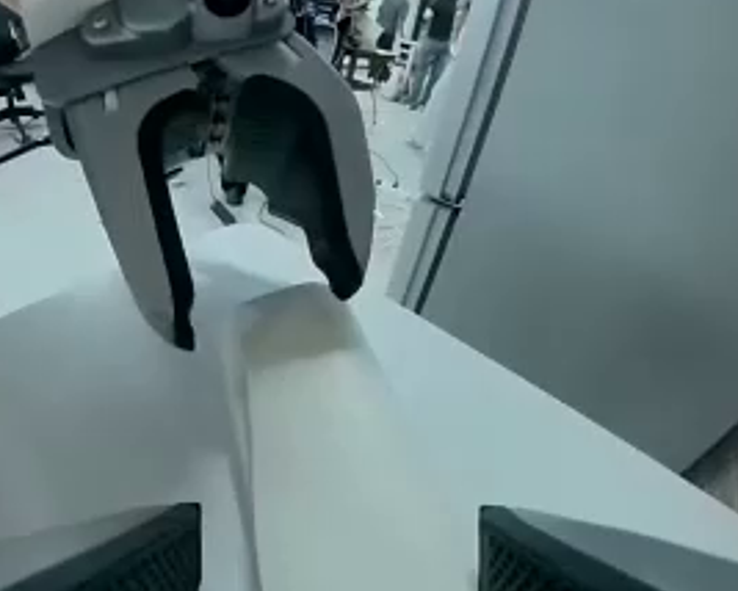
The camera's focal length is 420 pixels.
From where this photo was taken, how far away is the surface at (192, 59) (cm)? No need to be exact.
Its depth is about 14 centimetres.
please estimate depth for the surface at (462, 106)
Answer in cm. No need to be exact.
Close to 49 centimetres.
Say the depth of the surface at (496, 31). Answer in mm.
Close to 433 millimetres.
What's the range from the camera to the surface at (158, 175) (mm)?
Maybe 137 millimetres.
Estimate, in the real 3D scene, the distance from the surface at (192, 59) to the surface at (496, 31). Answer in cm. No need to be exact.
Looks like 42 centimetres.
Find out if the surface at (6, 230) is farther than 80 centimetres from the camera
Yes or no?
Yes.
